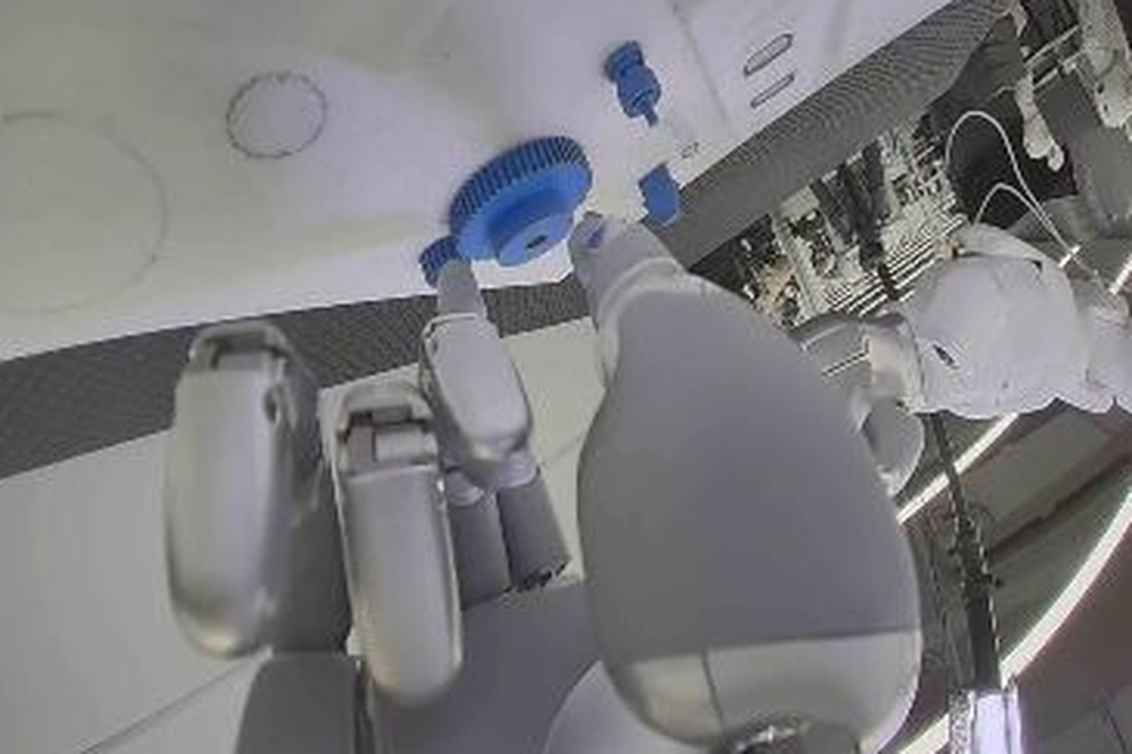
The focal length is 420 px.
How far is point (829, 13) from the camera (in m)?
0.14
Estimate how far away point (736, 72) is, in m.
0.15
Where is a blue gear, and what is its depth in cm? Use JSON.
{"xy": [522, 200], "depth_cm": 15.8}
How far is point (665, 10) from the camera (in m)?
0.12
